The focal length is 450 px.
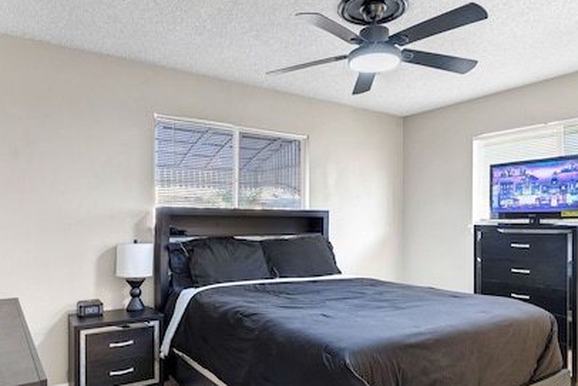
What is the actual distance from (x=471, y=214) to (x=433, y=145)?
0.94m

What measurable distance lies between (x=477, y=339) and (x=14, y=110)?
329 cm

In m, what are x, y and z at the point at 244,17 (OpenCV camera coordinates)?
(-0.28, -1.11, 2.92)

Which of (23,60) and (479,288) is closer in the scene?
(23,60)

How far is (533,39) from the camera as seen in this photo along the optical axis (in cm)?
315

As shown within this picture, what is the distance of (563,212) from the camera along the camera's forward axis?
11.9ft

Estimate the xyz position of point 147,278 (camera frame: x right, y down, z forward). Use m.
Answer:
(-1.12, 0.68, 3.55)

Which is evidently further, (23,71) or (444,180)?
(444,180)

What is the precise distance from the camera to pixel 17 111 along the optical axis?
3225mm

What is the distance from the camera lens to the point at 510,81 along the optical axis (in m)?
4.10

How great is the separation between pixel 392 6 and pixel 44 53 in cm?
247

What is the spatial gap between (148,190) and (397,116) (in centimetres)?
315

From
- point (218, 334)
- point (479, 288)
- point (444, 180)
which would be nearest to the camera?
point (218, 334)

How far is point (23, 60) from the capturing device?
10.7 feet

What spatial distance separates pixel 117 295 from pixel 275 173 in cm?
187

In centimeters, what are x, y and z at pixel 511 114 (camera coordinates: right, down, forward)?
(218, -76, 433)

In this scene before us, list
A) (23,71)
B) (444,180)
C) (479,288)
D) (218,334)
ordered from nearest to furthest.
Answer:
(218,334), (23,71), (479,288), (444,180)

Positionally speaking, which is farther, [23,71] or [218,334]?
[23,71]

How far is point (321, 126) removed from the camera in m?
4.80

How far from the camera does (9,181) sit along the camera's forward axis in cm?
316

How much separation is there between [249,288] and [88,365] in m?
1.16

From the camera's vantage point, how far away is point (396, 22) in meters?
2.91

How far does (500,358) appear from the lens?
7.05 feet
